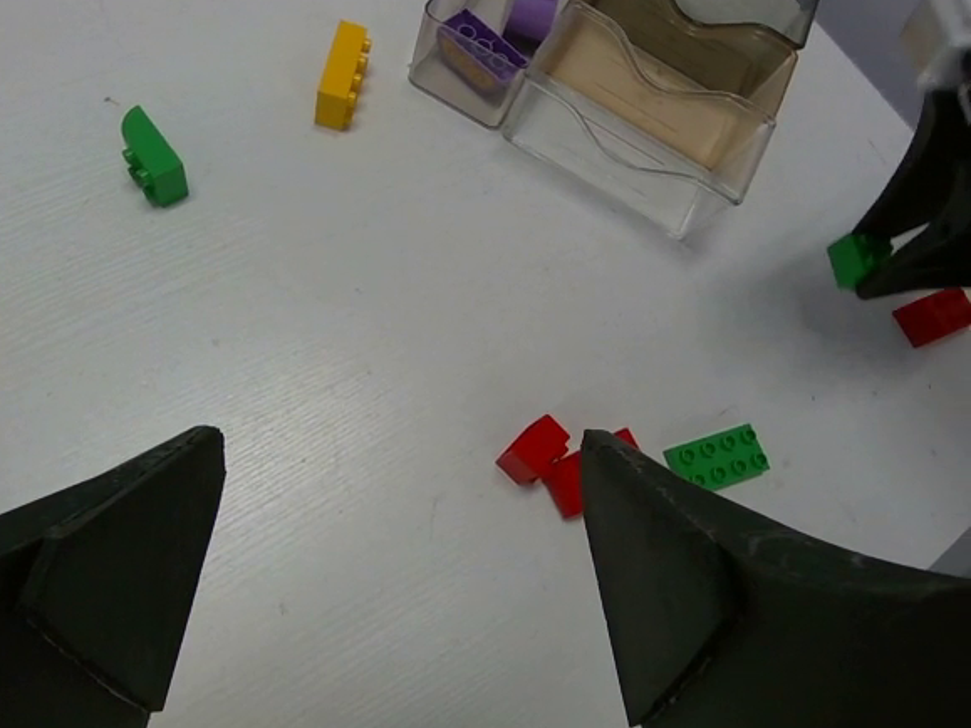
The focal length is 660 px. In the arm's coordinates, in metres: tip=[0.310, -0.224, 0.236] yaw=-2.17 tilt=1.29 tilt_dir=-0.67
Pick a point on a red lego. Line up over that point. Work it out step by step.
Red lego: pixel (529, 460)
Where the gripper would land: (317, 561)
Offset right in the image ~ 0.110 m
Offset up in the image ~ 0.053 m
Image right, in the arm's axes = (cos(yaw), sin(yaw)) = (cos(-2.17), sin(-2.17)) = (-0.564, -0.826)
Image up, in the arm's axes = (-sin(yaw), cos(yaw)) = (0.826, -0.564)
Move = offset right * image right + offset up * image up = 0.110 * (-0.564, -0.826) + 0.053 * (0.826, -0.564) = (-0.018, -0.121) m
New position = tip + move = (0.310, -0.224) + (-0.018, -0.121) = (0.292, -0.345) m
Length of the move = sqrt((-0.018)**2 + (-0.121)**2) = 0.122 m
Lined up before moving (within 0.02 m)? 0.122 >= 0.02, so no
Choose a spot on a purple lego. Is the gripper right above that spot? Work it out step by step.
Purple lego: pixel (485, 61)
Where the gripper would land: (317, 561)
Offset right in the image ~ 0.084 m
Offset up in the image ~ 0.313 m
Image right, in the arm's axes = (cos(yaw), sin(yaw)) = (cos(-2.17), sin(-2.17)) = (-0.564, -0.826)
Image up, in the arm's axes = (-sin(yaw), cos(yaw)) = (0.826, -0.564)
Move = offset right * image right + offset up * image up = 0.084 * (-0.564, -0.826) + 0.313 * (0.826, -0.564) = (0.211, -0.246) m
New position = tip + move = (0.310, -0.224) + (0.211, -0.246) = (0.521, -0.470) m
Length of the move = sqrt(0.211**2 + (-0.246)**2) = 0.324 m
Lined up (within 0.02 m)? 0.324 >= 0.02, so no
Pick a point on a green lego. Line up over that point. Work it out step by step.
Green lego: pixel (156, 170)
Where the gripper would land: (317, 561)
Offset right in the image ~ -0.107 m
Offset up in the image ~ 0.207 m
Image right, in the arm's axes = (cos(yaw), sin(yaw)) = (cos(-2.17), sin(-2.17)) = (-0.564, -0.826)
Image up, in the arm's axes = (-sin(yaw), cos(yaw)) = (0.826, -0.564)
Move = offset right * image right + offset up * image up = -0.107 * (-0.564, -0.826) + 0.207 * (0.826, -0.564) = (0.231, -0.028) m
New position = tip + move = (0.310, -0.224) + (0.231, -0.028) = (0.541, -0.252) m
Length of the move = sqrt(0.231**2 + (-0.028)**2) = 0.233 m
Lined up before moving (within 0.02 m)? 0.233 >= 0.02, so no
